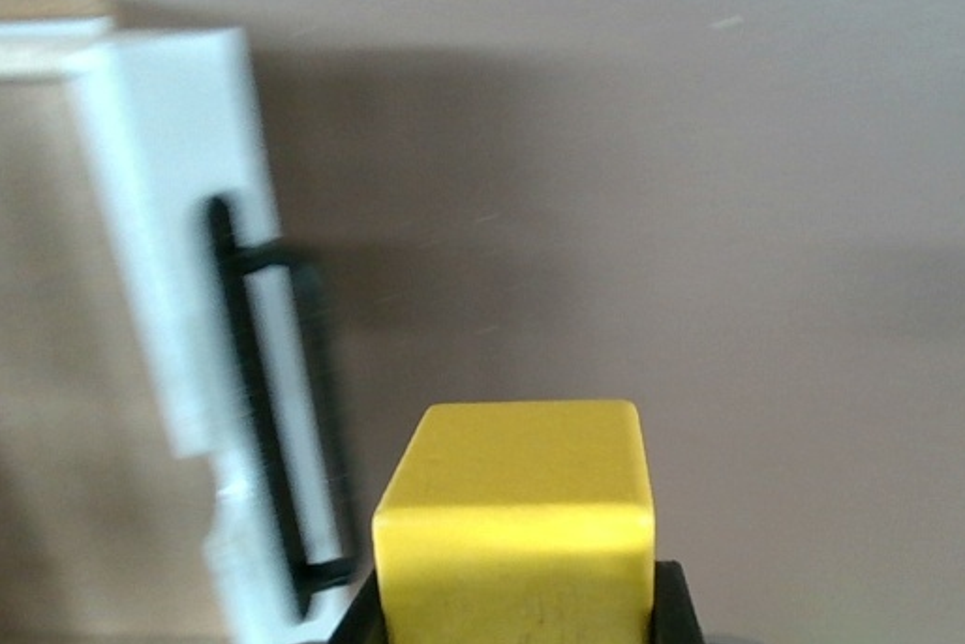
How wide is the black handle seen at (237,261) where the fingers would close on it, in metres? 0.033 m
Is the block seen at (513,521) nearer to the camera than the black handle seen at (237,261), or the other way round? the block
